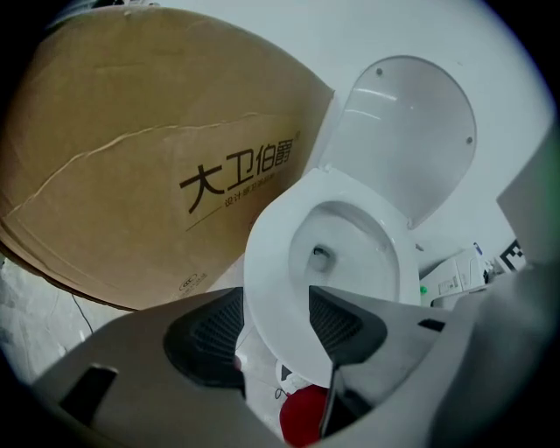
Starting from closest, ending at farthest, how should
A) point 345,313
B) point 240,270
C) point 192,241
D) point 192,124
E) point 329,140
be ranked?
1. point 345,313
2. point 192,124
3. point 192,241
4. point 329,140
5. point 240,270

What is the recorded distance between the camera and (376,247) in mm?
336

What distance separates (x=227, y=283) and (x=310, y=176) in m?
0.496

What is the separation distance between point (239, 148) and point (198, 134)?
8.7cm

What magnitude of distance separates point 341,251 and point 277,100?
1.473 feet

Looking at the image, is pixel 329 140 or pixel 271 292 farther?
pixel 329 140

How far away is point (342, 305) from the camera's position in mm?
61

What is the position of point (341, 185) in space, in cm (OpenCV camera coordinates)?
(16.1, -10.0, 31.5)

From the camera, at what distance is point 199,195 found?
0.200 meters

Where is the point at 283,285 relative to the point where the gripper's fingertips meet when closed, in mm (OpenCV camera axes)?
(-3, 24, 46)

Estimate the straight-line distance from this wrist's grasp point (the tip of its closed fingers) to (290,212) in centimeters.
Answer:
13.9

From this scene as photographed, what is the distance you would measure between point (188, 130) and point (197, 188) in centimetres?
9.0

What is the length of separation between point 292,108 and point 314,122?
18.7cm

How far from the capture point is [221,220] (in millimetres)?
295

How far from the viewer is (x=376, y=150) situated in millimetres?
265

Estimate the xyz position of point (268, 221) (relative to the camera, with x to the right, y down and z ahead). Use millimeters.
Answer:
(-17, -3, 200)

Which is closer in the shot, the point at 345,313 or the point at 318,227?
the point at 345,313

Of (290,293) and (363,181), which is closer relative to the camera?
(290,293)

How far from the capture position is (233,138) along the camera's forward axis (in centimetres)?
19.1

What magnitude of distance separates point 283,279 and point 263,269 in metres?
0.028

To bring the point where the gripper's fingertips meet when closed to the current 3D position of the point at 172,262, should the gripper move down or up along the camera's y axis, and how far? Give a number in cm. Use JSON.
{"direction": "down", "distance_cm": 2.4}

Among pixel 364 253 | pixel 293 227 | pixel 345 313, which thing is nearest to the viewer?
pixel 345 313

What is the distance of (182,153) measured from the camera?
13.5cm

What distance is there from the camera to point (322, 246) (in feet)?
1.454

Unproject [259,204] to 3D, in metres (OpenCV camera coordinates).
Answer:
(-0.062, -0.061, 0.412)

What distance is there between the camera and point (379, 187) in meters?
0.307

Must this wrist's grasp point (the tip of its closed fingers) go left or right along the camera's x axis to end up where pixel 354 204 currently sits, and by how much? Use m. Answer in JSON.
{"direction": "right", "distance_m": 0.180}
